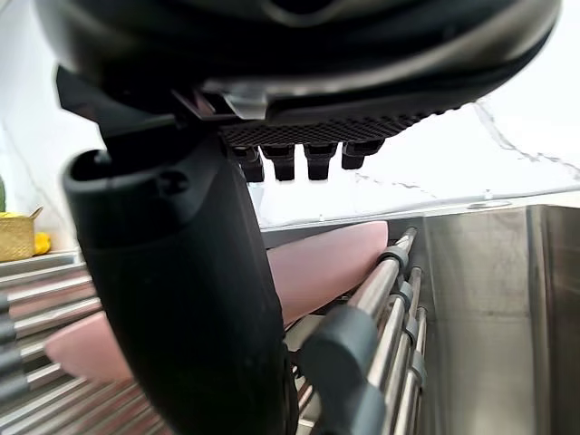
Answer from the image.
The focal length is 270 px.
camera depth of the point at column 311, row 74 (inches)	1.8
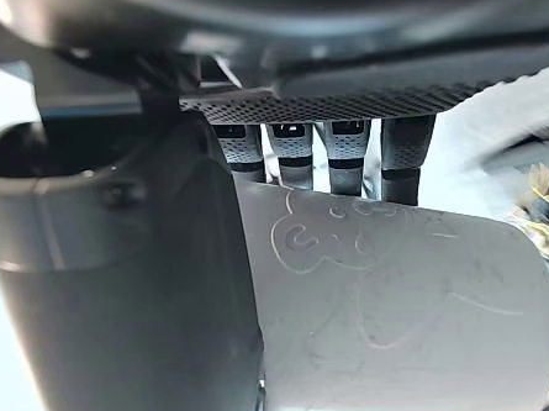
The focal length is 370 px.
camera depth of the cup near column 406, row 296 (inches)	3.3
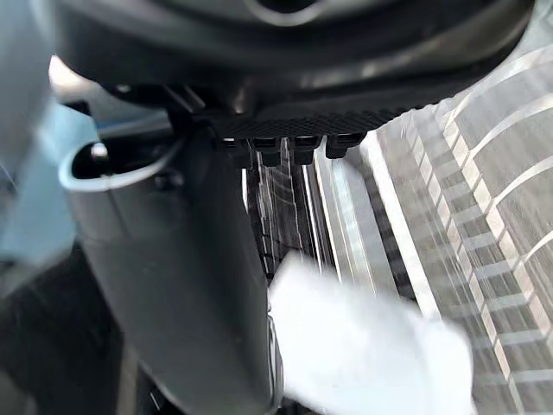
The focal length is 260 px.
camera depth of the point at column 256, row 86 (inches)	2.0
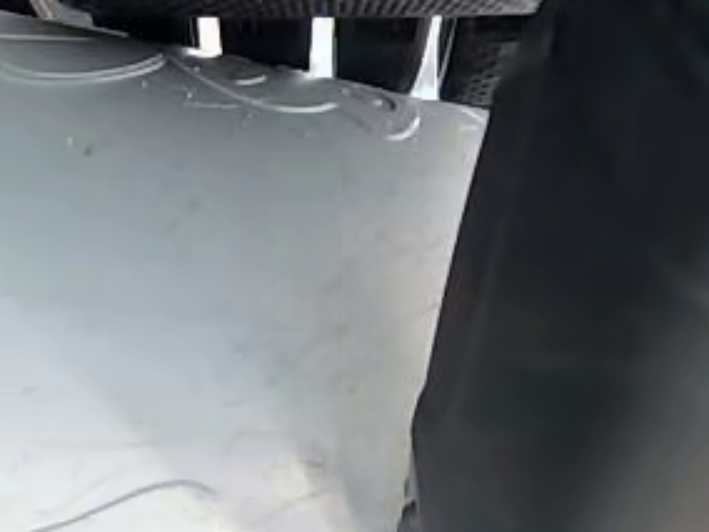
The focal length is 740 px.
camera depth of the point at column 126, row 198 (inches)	3.2
